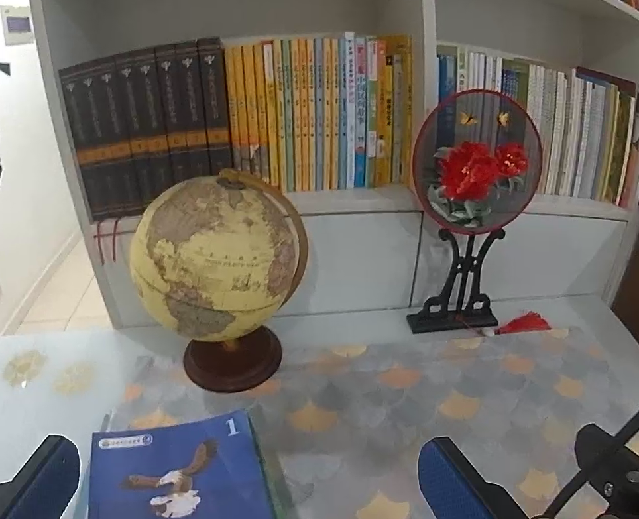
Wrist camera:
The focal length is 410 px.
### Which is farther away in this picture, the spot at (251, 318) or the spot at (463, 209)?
spot at (463, 209)

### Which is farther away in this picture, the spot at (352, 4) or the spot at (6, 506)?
spot at (352, 4)

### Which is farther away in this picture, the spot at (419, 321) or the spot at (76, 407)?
spot at (419, 321)

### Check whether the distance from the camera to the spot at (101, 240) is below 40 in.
Yes.

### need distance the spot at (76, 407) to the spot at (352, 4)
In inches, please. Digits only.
30.3

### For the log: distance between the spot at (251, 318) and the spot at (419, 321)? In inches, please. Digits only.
11.9

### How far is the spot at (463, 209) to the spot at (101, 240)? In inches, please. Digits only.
20.1

